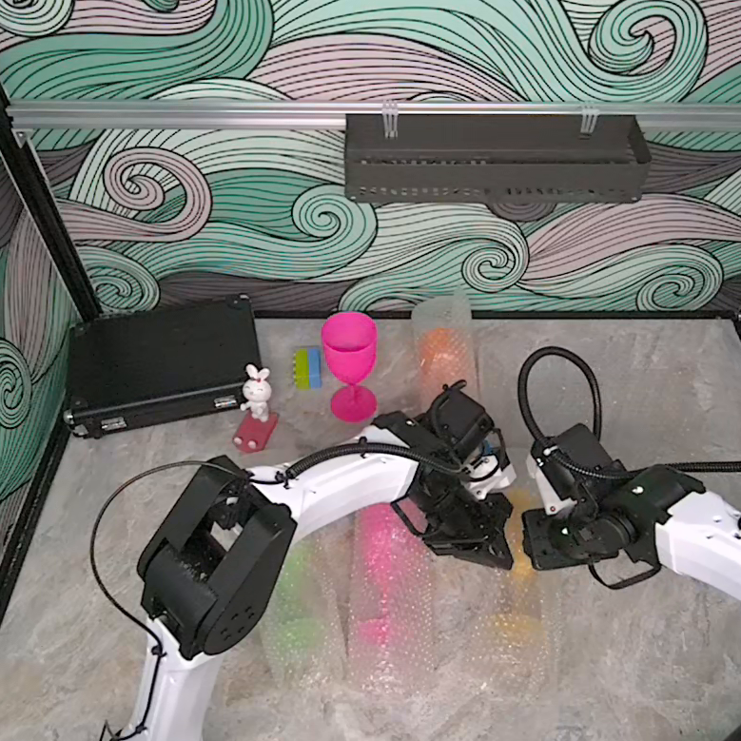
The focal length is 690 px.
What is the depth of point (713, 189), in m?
1.09
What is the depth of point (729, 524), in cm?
55.4
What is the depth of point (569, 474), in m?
0.68
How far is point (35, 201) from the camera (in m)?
1.06
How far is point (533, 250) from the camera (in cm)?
118.5
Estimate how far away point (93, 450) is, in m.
1.05
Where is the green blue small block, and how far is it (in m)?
(305, 365), 1.164 m
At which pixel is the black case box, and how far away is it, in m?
(198, 357), 1.160 m
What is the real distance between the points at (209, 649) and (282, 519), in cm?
10.8
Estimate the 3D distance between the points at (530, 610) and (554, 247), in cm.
62.8
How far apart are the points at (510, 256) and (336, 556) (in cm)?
59.0
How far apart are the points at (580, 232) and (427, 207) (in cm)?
26.9
